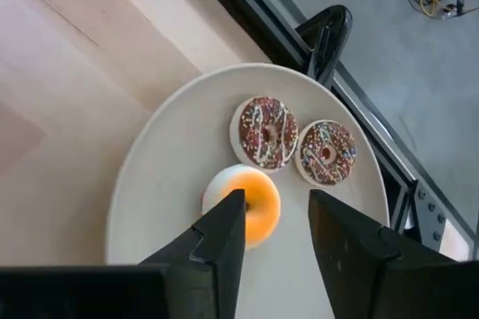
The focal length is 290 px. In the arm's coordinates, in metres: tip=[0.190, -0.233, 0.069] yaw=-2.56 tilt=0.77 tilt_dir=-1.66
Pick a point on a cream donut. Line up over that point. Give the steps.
Cream donut: at (263, 131)
Where the gripper would land: (204, 209)
Gap right in the picture ≈ 0.028 m
Gap up in the picture ≈ 0.048 m
Picture right, in the arm's axes = (cos(yaw), sin(yaw)) = (cos(-2.56), sin(-2.56)) = (-0.836, -0.549)
Picture up, in the arm's axes = (-sin(yaw), cos(yaw)) = (0.549, -0.836)
Move = gap right × picture right + gap up × picture up = 0.028 × (-0.836, -0.549) + 0.048 × (0.549, -0.836) = (0.003, -0.056) m
Goal = tip + move = (0.190, -0.233) + (0.003, -0.056) = (0.193, -0.289) m
Length of the move = √(0.003² + (-0.056)²) = 0.056 m
Already lined up (within 0.02 m)? 0.056 ≥ 0.02, so no
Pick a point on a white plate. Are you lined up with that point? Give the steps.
White plate: at (181, 151)
Where the gripper would land: (204, 209)
Gap right in the picture ≈ -0.020 m
Gap up in the picture ≈ 0.032 m
Picture right, in the arm's axes = (cos(yaw), sin(yaw)) = (cos(-2.56), sin(-2.56)) = (-0.836, -0.549)
Picture up, in the arm's axes = (-sin(yaw), cos(yaw)) = (0.549, -0.836)
Move = gap right × picture right + gap up × picture up = -0.020 × (-0.836, -0.549) + 0.032 × (0.549, -0.836) = (0.034, -0.016) m
Goal = tip + move = (0.190, -0.233) + (0.034, -0.016) = (0.224, -0.249) m
Length of the move = √(0.034² + (-0.016)²) = 0.038 m
Lined up (within 0.02 m)? 0.038 ≥ 0.02, so no
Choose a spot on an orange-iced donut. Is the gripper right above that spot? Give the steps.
Orange-iced donut: at (237, 177)
Where the gripper would land: (204, 209)
Gap right in the picture ≈ 0.011 m
Gap up in the picture ≈ 0.018 m
Picture right, in the arm's axes = (cos(yaw), sin(yaw)) = (cos(-2.56), sin(-2.56)) = (-0.836, -0.549)
Picture up, in the arm's axes = (-sin(yaw), cos(yaw)) = (0.549, -0.836)
Move = gap right × picture right + gap up × picture up = 0.011 × (-0.836, -0.549) + 0.018 × (0.549, -0.836) = (0.001, -0.021) m
Goal = tip + move = (0.190, -0.233) + (0.001, -0.021) = (0.191, -0.254) m
Length of the move = √(0.001² + (-0.021)²) = 0.021 m
Lined up (within 0.02 m)? 0.021 ≥ 0.02, so no
